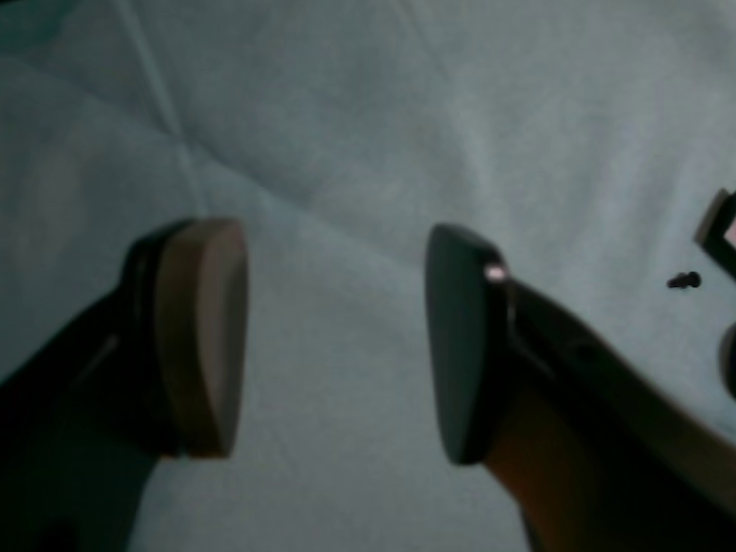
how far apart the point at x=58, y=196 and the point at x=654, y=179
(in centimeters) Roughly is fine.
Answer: about 30 cm
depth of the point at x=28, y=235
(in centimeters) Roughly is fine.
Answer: about 20 cm
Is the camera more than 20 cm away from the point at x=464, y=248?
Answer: no
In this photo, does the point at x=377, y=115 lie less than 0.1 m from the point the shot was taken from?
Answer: no
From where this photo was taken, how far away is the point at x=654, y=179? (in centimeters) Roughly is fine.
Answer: about 32 cm
